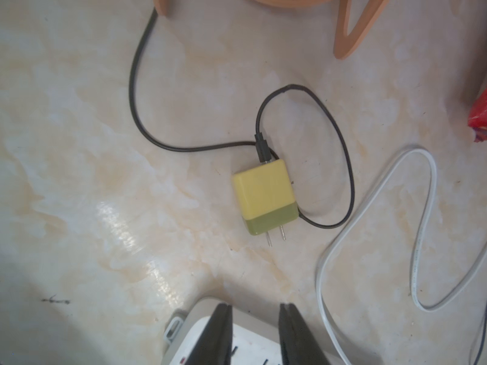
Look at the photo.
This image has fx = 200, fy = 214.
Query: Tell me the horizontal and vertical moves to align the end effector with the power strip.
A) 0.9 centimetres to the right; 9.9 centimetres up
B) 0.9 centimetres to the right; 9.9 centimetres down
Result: B
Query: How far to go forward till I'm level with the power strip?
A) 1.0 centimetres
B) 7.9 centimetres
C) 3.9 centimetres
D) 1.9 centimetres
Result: C
